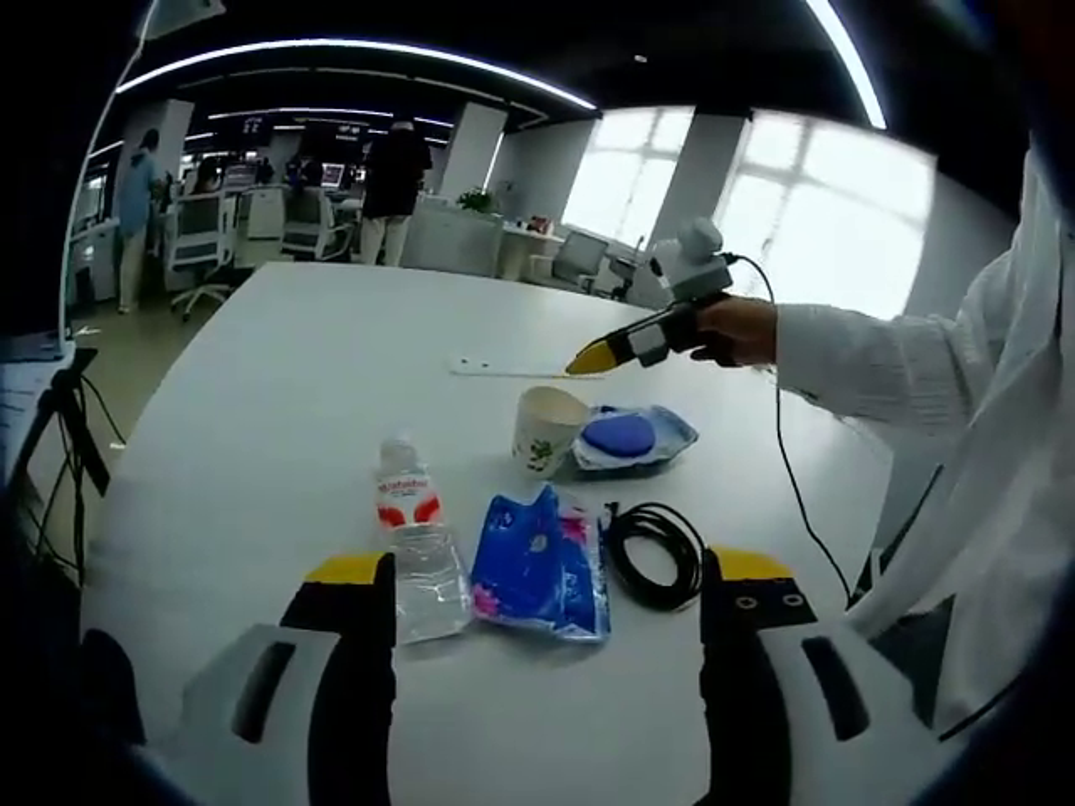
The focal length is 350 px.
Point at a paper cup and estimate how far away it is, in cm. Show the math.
Pixel: (543, 402)
Endpoints: (520, 465), (564, 391)
Size in the image = sqrt((564 - 520)**2 + (465 - 391)**2) = 86 px
Physical size ~ 9.1 cm
Depth = focal length * physical size / size in the image = 350 * 9.1 / 86 = 37.0 cm
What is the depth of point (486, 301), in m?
0.84
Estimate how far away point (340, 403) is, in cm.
36.7
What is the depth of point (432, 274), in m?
0.94
